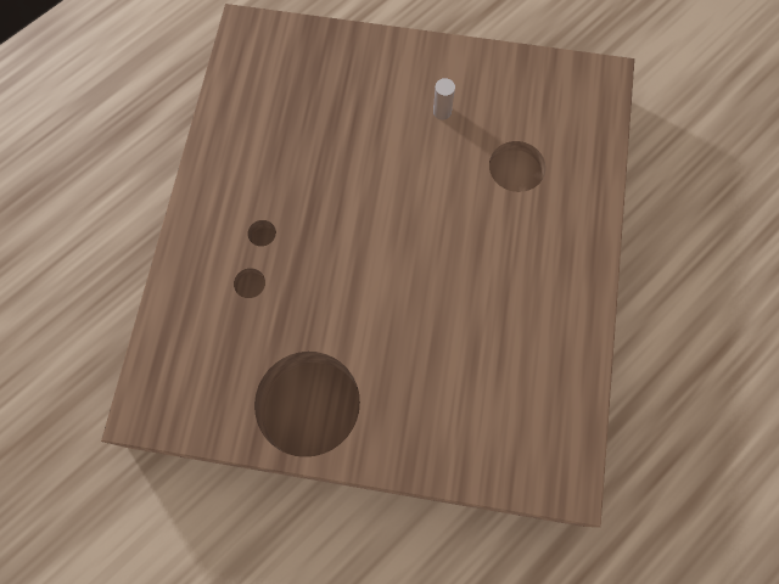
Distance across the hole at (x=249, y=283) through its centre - 11 mm
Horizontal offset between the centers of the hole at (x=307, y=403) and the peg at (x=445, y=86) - 122 mm
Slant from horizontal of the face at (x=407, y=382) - 0 degrees
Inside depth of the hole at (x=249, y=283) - 6 mm
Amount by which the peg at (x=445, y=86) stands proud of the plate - 17 mm
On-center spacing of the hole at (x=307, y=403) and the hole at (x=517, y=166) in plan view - 117 mm
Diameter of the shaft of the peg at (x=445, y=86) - 7 mm
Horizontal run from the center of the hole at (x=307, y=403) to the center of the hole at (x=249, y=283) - 48 mm
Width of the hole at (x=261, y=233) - 10 mm
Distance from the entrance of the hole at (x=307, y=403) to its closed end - 20 mm
